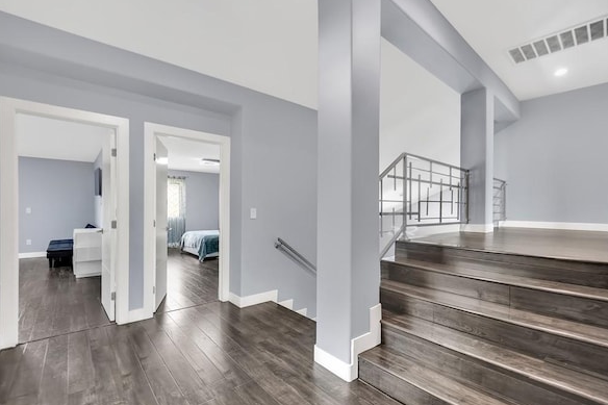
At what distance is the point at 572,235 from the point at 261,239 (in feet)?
12.7

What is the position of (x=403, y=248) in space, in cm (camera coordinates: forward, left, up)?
(280, -99, -46)

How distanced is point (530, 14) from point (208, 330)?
13.9 ft

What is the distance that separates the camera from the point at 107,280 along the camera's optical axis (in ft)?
9.97

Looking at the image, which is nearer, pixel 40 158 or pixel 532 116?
pixel 532 116

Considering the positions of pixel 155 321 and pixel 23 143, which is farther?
pixel 23 143

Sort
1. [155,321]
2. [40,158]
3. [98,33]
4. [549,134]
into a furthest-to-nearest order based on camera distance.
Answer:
1. [40,158]
2. [549,134]
3. [155,321]
4. [98,33]

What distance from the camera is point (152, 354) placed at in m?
2.15

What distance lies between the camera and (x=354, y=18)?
1.87 metres

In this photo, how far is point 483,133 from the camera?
3.83 meters

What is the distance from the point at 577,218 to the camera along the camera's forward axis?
14.9ft

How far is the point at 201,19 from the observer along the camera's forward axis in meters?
2.23

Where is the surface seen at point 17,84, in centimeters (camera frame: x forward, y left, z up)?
(230, 238, 97)

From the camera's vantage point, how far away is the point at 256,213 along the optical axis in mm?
3468

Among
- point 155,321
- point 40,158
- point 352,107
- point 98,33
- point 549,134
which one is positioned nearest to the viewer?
point 352,107

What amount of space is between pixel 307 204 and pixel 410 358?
249 centimetres

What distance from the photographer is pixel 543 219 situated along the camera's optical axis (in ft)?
16.0

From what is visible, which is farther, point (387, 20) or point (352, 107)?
point (387, 20)

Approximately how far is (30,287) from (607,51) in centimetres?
833

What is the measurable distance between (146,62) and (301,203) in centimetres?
235

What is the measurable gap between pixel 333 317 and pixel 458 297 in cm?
92

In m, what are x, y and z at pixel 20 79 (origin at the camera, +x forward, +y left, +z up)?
(2.31, 2.37, 1.02)

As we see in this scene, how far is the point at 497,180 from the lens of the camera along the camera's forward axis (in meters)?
5.09
